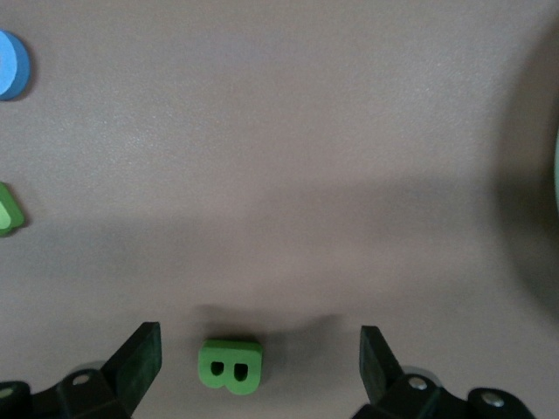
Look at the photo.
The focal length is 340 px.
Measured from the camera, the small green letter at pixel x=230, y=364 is 16.0 cm away.
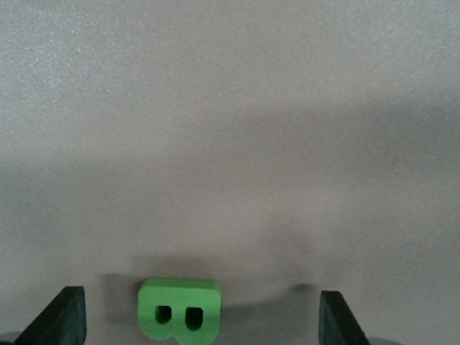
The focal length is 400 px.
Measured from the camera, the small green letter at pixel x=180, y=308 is 14.3 cm away.
